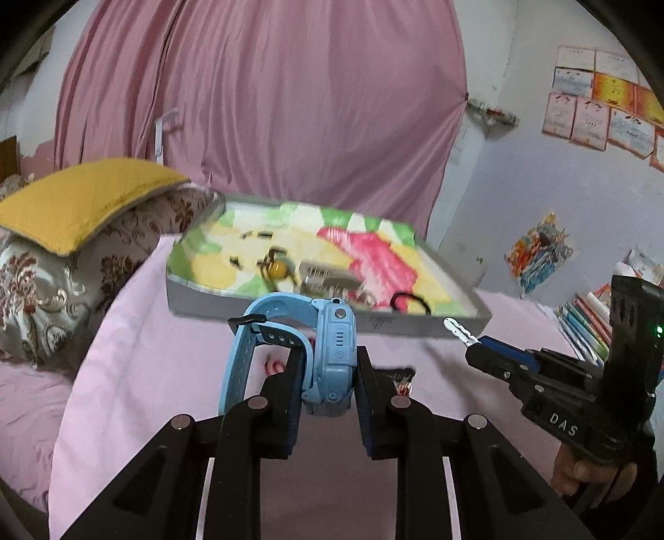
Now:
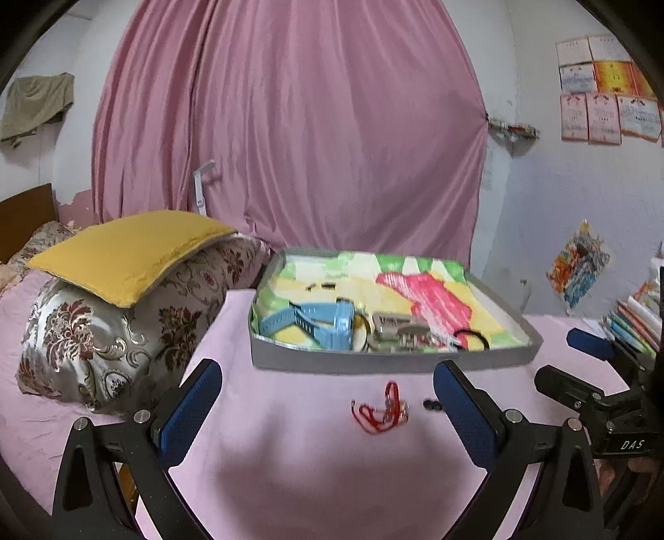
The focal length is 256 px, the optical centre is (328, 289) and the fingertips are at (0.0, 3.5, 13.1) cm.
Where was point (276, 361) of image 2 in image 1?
[190, 305]
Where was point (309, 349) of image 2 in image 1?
[222, 294]
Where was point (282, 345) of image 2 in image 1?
[194, 288]
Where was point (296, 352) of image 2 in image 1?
[209, 296]
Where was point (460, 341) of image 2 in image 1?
[398, 303]
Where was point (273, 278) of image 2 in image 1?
[208, 224]
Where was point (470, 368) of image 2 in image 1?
[405, 333]
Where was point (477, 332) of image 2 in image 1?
[419, 297]
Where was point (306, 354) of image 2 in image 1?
[218, 299]
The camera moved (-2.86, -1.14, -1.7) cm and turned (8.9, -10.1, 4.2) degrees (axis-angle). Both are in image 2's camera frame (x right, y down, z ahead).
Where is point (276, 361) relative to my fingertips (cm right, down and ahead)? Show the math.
In image 1: (190, 305)
Lens distortion: too large to triangulate
Depth ≈ 21.1 cm
Right of the camera ≈ -4.5 cm
Down from the camera ≈ 6.1 cm
From the fingertips = (right, down, depth) - fingertips = (-4.5, 6.1, 21.1) - (0.0, 3.5, 13.1) = (-4.5, 2.6, 8.0) cm
Between the fingers? no
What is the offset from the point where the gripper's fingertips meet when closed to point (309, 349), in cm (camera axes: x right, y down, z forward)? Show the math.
In image 1: (222, 294)
Lens distortion: too large to triangulate
Depth ≈ 20.2 cm
Right of the camera = (x - centre x) · depth / focal length = (309 - 328) · 20.2 / 256 = -1.5 cm
Down from the camera = (y - centre y) · depth / focal length = (349 - 289) · 20.2 / 256 = 4.7 cm
From the fingertips = (right, down, depth) - fingertips = (-1.5, 4.7, 20.2) - (0.0, 3.5, 13.1) = (-1.5, 1.2, 7.1) cm
Between the fingers? no
